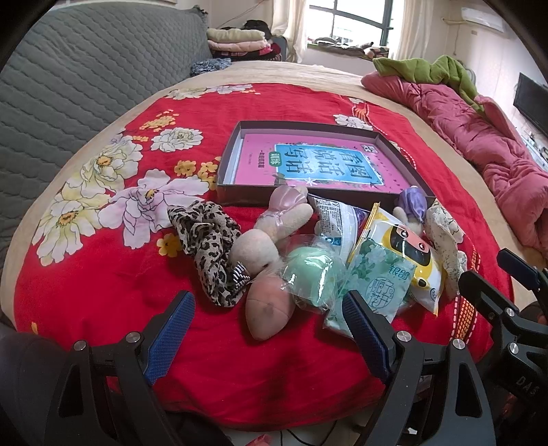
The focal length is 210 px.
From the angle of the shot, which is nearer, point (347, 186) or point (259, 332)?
point (259, 332)

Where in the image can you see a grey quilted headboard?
(69,75)

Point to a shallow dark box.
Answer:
[223,184]

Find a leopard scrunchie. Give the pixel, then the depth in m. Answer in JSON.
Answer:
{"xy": [206, 239], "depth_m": 0.167}

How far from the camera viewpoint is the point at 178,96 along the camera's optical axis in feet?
1.695

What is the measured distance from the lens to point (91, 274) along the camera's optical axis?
171mm

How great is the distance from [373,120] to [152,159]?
1.840ft

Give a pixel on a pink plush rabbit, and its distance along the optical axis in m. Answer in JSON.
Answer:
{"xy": [264, 253], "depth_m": 0.170}

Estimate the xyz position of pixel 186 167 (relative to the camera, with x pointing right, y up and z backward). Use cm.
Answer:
(-13.2, 10.6, -30.1)

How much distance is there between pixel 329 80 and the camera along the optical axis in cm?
89.9

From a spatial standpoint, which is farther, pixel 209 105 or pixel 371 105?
pixel 371 105

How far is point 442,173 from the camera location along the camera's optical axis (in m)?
0.356

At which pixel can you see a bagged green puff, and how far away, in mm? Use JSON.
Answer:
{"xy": [308, 278], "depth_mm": 147}

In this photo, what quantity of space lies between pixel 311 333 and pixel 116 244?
0.232 metres

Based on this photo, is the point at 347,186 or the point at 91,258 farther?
the point at 347,186

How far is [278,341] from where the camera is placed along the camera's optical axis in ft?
0.520

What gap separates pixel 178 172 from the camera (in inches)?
11.78

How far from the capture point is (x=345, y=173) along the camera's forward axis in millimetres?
308

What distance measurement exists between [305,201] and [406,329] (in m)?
0.162

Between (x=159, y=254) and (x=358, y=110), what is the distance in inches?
24.24

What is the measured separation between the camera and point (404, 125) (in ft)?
1.656

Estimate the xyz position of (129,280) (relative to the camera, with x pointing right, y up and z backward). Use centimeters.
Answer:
(-14.4, -4.6, -17.9)

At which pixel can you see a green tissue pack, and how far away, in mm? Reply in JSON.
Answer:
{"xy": [373, 281], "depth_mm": 147}
